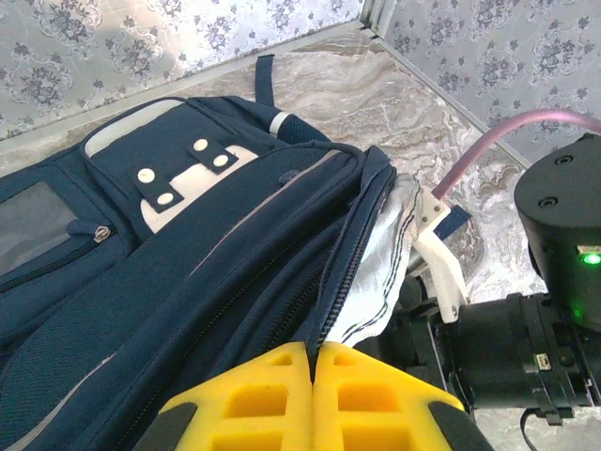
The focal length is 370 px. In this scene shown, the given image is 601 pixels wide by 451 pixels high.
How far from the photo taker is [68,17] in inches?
15.47

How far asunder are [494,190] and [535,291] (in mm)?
142

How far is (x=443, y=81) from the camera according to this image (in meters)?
0.645

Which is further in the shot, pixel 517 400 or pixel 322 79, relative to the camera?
pixel 322 79

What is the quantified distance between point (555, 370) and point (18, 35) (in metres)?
0.534

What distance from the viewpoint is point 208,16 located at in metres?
0.490

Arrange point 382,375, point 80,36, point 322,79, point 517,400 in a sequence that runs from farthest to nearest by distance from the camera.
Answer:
point 322,79 > point 80,36 > point 517,400 > point 382,375

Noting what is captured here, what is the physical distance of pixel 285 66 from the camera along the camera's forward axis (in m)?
0.570

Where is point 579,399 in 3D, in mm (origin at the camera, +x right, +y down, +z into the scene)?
(118, 73, 152)

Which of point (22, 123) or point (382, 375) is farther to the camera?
point (22, 123)

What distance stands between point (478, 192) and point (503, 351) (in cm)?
36.6

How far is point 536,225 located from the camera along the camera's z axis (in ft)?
0.394

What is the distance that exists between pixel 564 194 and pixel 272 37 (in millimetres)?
560

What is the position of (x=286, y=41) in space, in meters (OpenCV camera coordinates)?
(-0.018, -0.302, 0.603)

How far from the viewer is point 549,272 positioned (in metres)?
0.134

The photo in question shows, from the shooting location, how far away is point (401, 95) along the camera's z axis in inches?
22.55

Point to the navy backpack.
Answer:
[188,244]

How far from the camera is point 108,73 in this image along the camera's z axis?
46.1 centimetres
